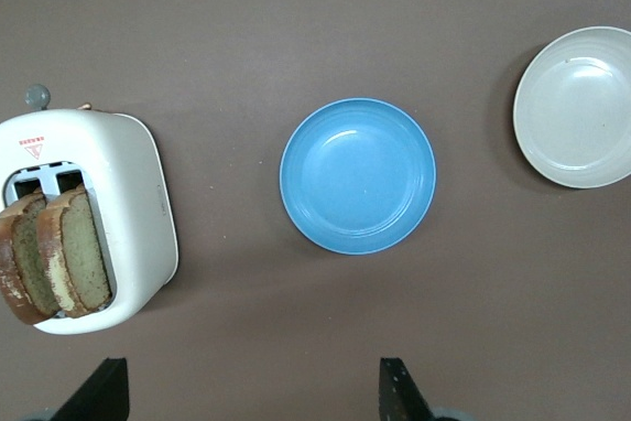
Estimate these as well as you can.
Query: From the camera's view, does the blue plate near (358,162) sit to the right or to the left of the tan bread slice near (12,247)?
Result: right
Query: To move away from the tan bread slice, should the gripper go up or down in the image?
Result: down
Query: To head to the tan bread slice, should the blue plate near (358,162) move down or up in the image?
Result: down
